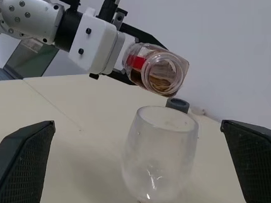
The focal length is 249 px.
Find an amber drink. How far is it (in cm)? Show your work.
Location: (161, 78)
Edges: (144, 88), (163, 48)
Span in pixels = √((163 - 144)² + (88 - 48)²) = 44 px
Physical span ≈ 4.4 cm
Distance from the camera = focal length × physical span / span in pixels = 249 × 4.4 / 44 = 24.9 cm
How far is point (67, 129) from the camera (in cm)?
50.7
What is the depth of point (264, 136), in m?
0.076
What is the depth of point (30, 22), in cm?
25.3
